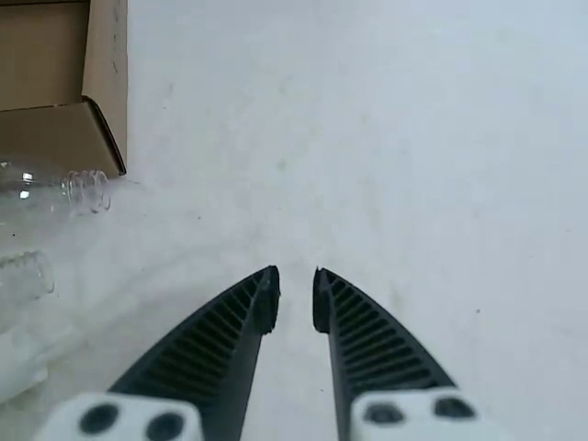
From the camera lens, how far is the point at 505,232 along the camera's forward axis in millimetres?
280

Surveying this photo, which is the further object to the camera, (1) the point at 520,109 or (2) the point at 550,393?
(1) the point at 520,109

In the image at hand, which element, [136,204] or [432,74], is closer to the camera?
[136,204]

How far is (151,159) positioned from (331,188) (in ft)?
0.382

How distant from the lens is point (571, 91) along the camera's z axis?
0.369 metres

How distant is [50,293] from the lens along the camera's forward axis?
0.718 feet

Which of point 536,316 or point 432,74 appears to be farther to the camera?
point 432,74

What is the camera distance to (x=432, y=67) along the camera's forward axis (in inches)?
13.81

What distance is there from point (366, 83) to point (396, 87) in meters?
0.025

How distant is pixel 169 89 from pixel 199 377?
0.247 m

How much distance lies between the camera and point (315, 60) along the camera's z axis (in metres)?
0.328

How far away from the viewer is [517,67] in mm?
372

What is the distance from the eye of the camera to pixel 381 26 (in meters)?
0.365

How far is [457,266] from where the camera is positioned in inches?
10.27

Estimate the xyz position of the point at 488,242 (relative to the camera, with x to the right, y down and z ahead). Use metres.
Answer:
(0.123, 0.014, 0.274)

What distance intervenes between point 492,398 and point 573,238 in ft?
0.442

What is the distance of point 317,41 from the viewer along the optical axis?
33.9 centimetres

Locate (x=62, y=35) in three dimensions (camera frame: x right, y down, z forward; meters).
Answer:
(-0.173, -0.134, 0.299)

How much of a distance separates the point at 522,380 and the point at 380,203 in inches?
5.11

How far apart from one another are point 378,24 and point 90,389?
348mm

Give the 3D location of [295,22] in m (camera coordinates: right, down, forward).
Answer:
(-0.005, -0.165, 0.347)
